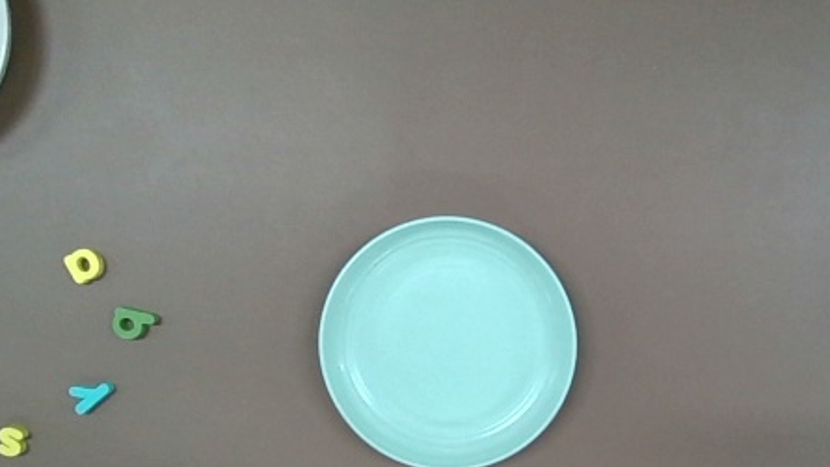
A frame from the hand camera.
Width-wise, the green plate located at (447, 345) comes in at 200 mm.
